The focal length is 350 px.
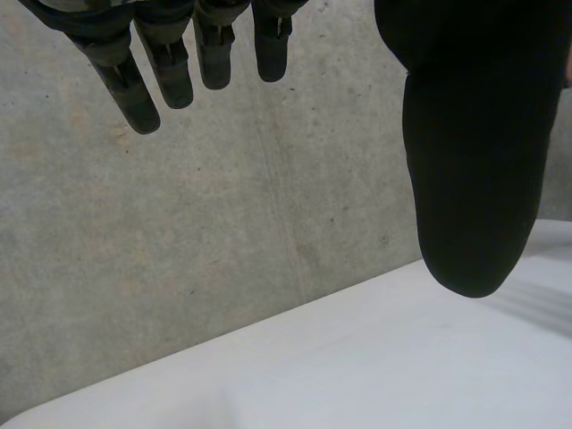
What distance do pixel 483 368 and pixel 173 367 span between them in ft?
1.547

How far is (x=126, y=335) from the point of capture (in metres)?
0.621

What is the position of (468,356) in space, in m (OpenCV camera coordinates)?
(0.230, 0.176, 0.440)

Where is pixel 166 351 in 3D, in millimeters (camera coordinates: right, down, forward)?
(-222, 248, 645)

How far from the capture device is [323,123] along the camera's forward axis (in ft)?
2.324

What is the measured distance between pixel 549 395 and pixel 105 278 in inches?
24.97

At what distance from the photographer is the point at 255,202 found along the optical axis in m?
0.677

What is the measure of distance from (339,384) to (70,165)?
0.533 meters

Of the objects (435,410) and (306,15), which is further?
(306,15)

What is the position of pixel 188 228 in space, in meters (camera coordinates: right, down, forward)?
(-0.180, 0.020, 0.640)

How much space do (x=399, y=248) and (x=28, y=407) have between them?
2.486 feet

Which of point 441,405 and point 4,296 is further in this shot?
point 4,296

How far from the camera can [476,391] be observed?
38.0 centimetres

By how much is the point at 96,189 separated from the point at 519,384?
2.131ft

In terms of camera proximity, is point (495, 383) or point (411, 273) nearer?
point (495, 383)

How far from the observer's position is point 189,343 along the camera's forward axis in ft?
2.155

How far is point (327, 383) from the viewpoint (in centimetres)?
46.1

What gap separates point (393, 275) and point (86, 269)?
0.593m

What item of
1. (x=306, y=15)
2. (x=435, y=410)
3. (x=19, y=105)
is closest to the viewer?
(x=435, y=410)

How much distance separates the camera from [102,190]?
58.9 cm

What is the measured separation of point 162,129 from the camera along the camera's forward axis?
0.611m

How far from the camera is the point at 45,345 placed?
1.906 feet

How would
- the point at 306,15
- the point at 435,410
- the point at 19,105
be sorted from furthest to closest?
the point at 306,15
the point at 19,105
the point at 435,410
